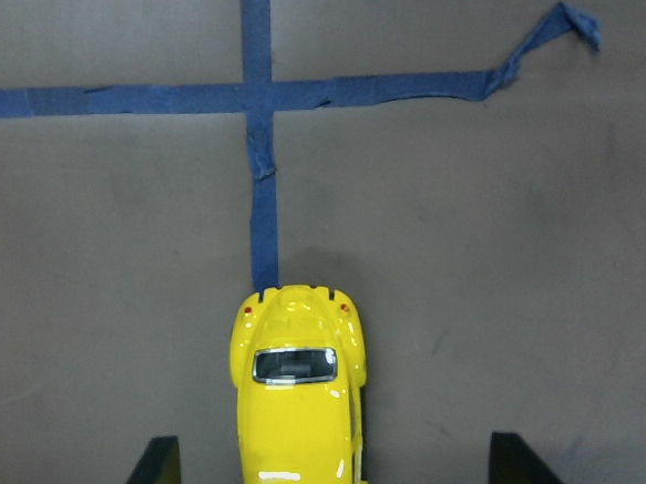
Input: Is the yellow beetle car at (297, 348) within a radius of 2 centimeters around the gripper fingertips? True or false?
Output: False.
